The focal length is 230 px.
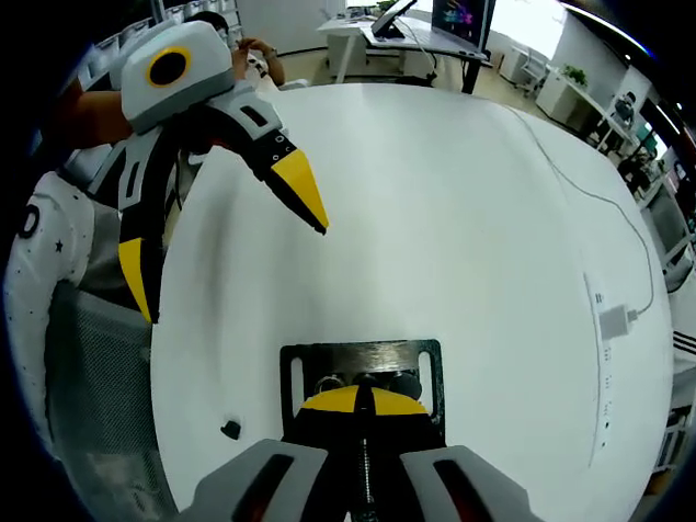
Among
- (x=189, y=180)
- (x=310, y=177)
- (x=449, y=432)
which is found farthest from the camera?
(x=189, y=180)

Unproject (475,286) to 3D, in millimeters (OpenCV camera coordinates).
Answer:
(123, 24, 201)

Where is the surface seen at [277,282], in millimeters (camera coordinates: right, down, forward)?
(-67, 20, 213)

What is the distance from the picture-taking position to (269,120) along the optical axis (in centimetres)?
12.1

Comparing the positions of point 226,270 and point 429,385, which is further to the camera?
point 226,270

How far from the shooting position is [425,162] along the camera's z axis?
0.273 meters

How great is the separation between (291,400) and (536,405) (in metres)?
0.242

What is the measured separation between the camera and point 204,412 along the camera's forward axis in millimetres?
159

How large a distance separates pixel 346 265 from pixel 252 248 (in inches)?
4.02

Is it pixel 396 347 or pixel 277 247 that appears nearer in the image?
pixel 396 347

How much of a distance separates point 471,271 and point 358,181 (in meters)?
0.160

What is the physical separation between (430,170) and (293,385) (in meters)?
0.282

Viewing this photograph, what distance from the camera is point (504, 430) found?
138mm

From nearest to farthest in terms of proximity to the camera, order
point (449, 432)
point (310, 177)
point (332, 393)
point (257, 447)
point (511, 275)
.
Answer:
point (257, 447) < point (332, 393) < point (310, 177) < point (449, 432) < point (511, 275)

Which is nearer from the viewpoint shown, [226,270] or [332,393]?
[332,393]

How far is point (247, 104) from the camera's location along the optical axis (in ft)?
0.387

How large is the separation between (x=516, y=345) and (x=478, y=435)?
0.312ft

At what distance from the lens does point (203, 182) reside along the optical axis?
287 mm

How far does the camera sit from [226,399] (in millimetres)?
166

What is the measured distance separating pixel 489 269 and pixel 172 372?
1.166ft

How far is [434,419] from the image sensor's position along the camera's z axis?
5.87 inches

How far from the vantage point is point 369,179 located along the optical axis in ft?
0.860

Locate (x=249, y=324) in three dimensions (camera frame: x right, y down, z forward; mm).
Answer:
(-92, 57, 197)
